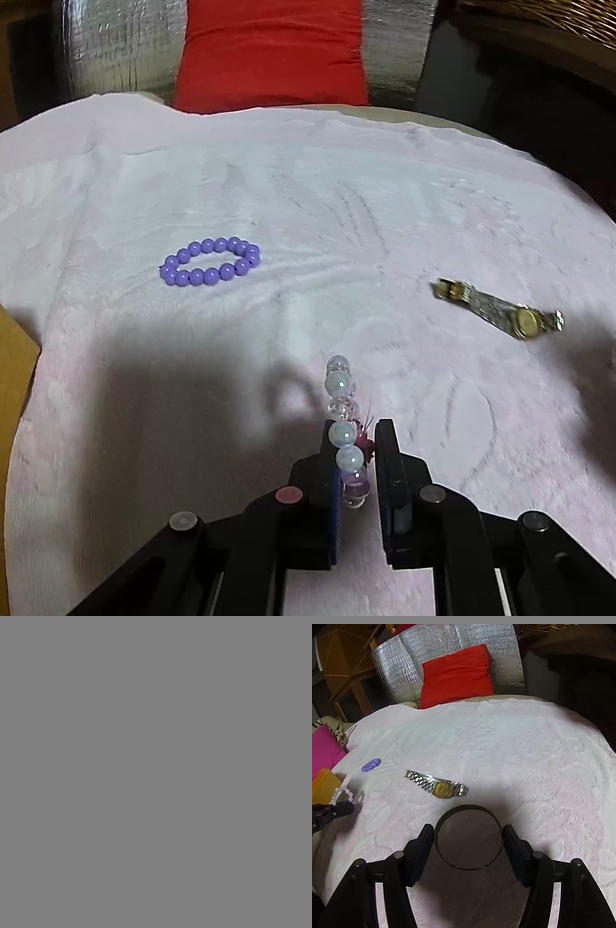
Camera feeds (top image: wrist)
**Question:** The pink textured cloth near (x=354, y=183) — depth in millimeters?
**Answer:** 284

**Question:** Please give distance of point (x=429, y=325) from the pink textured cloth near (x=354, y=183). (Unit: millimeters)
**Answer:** 160

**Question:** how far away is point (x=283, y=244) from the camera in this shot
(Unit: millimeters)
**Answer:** 222

